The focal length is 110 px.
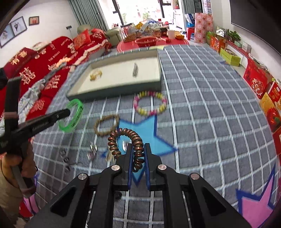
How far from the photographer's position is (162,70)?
11.59 inches

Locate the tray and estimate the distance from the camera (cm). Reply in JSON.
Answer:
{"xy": [113, 91], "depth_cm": 25.8}

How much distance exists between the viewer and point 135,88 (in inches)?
9.63

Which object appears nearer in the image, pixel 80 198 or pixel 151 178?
pixel 80 198

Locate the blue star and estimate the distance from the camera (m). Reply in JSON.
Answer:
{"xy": [149, 129], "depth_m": 0.199}

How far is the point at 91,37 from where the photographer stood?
153.0 centimetres

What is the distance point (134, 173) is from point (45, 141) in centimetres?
30.8

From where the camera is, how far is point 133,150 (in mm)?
106

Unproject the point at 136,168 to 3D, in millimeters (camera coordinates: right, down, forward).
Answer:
(-1, 55, 113)

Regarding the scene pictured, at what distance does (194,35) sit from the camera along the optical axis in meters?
1.634

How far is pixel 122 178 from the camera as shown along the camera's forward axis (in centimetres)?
6.5

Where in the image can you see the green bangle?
(73, 114)

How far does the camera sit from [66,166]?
0.620 ft

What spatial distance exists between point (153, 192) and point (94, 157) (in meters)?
0.125

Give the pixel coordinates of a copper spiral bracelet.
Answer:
(125,134)

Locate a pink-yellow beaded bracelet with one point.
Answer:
[150,103]

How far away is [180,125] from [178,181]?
0.146 meters

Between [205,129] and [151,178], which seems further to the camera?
[205,129]

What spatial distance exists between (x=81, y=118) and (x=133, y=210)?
0.243 m

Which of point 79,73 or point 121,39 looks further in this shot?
point 121,39

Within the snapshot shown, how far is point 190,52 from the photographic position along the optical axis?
13.51 inches

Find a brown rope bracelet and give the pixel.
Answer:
(106,124)

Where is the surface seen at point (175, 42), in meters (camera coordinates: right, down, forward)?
(0.335, -0.686, 0.728)
